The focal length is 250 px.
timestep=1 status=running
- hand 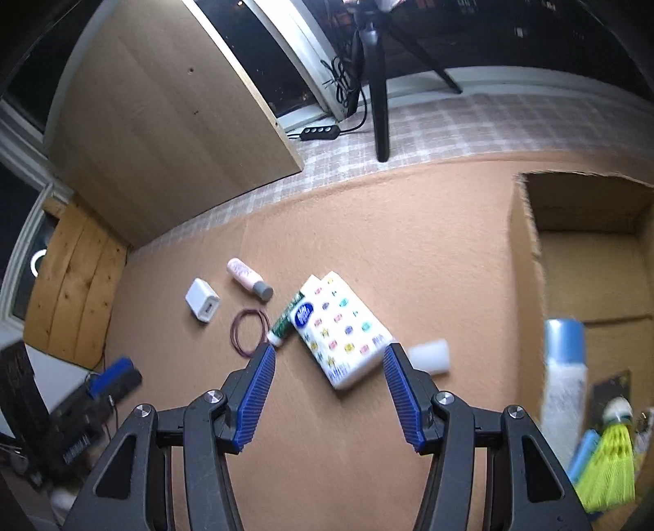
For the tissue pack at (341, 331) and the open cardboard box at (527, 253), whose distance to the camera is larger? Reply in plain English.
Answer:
Of the tissue pack at (341, 331) and the open cardboard box at (527, 253), the one sitting further away is the tissue pack.
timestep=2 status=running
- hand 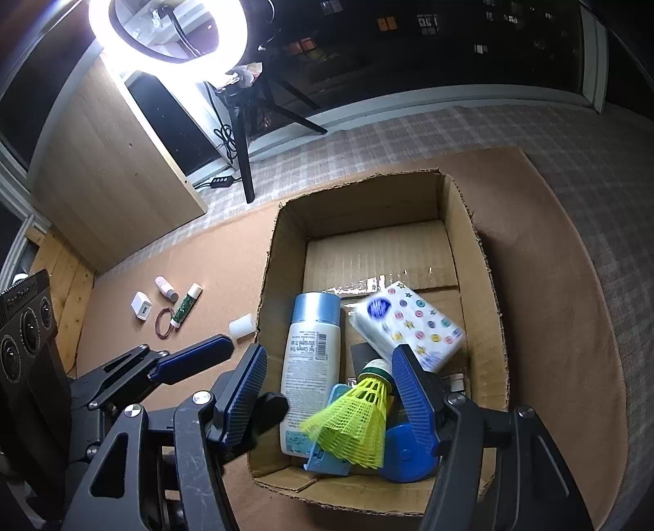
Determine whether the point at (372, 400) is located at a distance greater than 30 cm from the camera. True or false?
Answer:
False
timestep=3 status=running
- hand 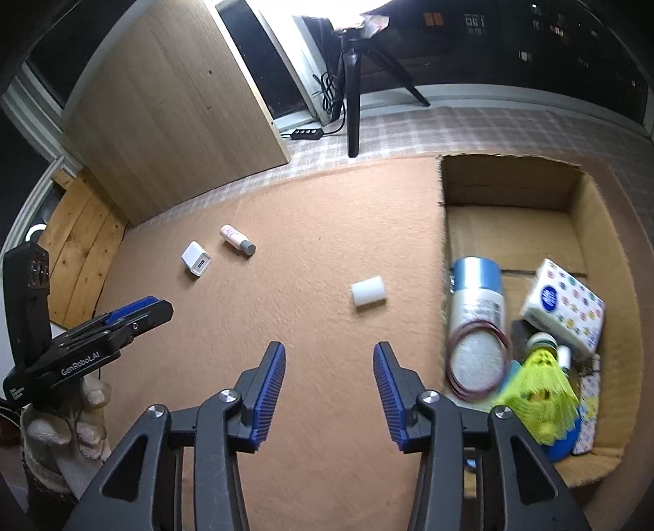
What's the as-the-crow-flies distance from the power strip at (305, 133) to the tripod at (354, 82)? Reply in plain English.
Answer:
The distance from the power strip at (305, 133) to the tripod at (354, 82) is 15.9 cm.
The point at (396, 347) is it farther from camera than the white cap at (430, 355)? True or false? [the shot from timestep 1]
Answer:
False
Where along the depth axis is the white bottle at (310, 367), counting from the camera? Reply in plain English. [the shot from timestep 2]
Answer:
The range from the camera to the white bottle at (310, 367) is 19.2 cm.
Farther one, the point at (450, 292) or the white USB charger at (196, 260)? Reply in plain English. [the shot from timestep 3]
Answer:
Of the point at (450, 292) and the white USB charger at (196, 260), the one with the larger depth is the white USB charger at (196, 260).
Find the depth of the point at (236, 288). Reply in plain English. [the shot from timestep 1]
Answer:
The distance from the camera to the point at (236, 288) is 28.5 cm.
